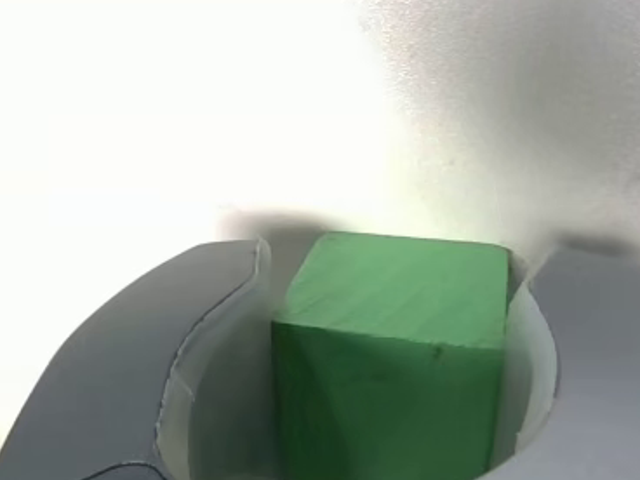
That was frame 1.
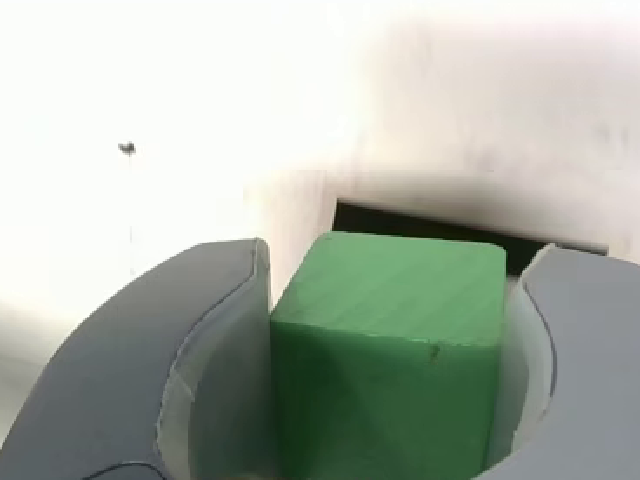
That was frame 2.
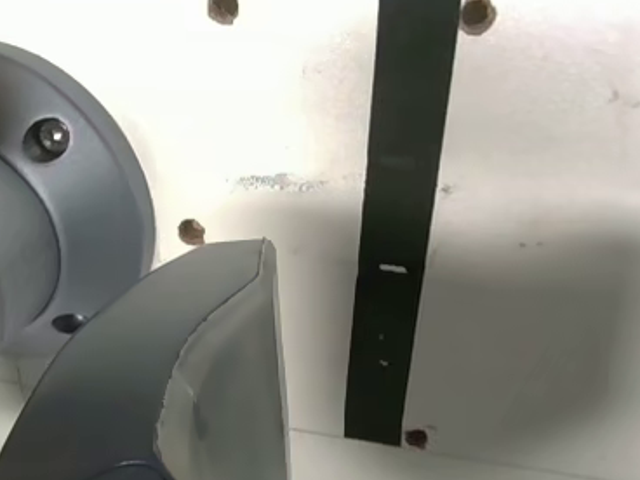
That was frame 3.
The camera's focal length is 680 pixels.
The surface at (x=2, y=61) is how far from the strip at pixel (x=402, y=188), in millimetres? Just about 117 millimeters.
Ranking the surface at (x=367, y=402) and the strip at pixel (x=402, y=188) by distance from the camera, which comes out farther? Looks like the surface at (x=367, y=402).
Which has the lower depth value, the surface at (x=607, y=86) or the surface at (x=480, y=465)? Looks like the surface at (x=607, y=86).
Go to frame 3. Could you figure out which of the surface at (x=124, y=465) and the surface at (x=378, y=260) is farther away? Looks like the surface at (x=378, y=260).
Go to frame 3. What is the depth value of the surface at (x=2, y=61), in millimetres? Looks like 186 millimeters.
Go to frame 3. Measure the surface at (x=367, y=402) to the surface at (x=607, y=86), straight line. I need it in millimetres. That's roughly 119 millimeters.
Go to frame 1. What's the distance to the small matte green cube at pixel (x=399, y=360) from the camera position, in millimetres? Depth: 115 millimeters.
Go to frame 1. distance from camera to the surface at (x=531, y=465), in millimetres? 66 millimeters.
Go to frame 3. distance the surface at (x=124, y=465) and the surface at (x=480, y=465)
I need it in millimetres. It comes to 187 millimeters.
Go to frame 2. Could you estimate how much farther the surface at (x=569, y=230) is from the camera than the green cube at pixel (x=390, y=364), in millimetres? Something like 136 millimeters.
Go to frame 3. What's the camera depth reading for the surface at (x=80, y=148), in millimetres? I'd say 190 millimeters.
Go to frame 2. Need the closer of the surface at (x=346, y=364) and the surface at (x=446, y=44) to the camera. the surface at (x=346, y=364)
